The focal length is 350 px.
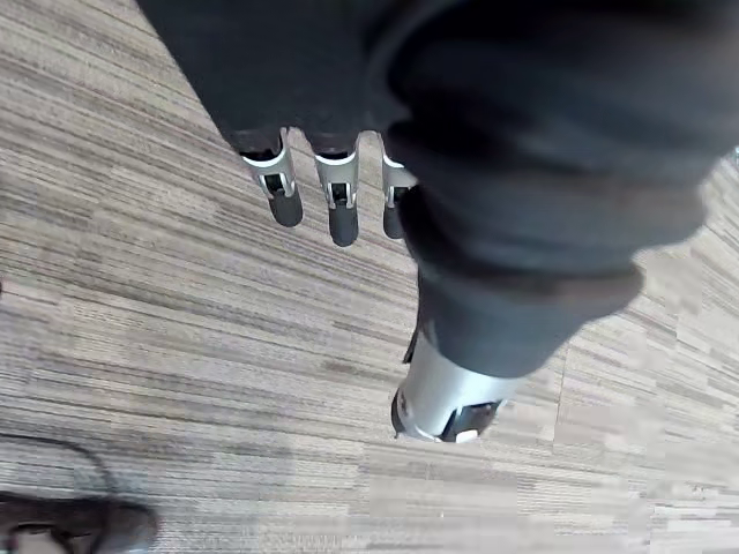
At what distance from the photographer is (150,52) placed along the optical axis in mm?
430

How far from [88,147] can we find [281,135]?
42.7cm

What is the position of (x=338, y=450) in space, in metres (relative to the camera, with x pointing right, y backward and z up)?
(-0.066, -0.549, -0.254)

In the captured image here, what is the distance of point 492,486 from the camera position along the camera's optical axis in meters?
0.713

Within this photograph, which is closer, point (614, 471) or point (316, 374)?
point (316, 374)

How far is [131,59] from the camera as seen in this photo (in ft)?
1.381

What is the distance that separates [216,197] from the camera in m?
0.462

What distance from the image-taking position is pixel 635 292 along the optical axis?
82mm

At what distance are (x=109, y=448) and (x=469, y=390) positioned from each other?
0.485 meters

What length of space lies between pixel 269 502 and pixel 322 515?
0.293 ft

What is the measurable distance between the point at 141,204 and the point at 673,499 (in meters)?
1.556

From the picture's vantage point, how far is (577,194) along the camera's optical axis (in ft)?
0.195

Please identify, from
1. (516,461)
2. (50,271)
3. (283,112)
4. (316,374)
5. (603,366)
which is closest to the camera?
(283,112)

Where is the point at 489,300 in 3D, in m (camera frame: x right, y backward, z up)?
(0.024, -0.078, -0.003)

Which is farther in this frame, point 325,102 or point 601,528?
point 601,528

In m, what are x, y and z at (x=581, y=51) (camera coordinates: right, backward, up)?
(0.034, -0.060, 0.041)

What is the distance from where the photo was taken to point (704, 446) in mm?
1201

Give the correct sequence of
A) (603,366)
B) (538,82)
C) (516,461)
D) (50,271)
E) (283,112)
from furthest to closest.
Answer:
(603,366) > (516,461) > (50,271) > (283,112) > (538,82)

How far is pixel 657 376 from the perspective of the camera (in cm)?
103.7

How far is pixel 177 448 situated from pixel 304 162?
16.63 inches

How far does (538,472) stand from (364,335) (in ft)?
1.781

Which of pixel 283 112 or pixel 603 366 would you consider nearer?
pixel 283 112

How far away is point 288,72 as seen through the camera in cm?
7.3
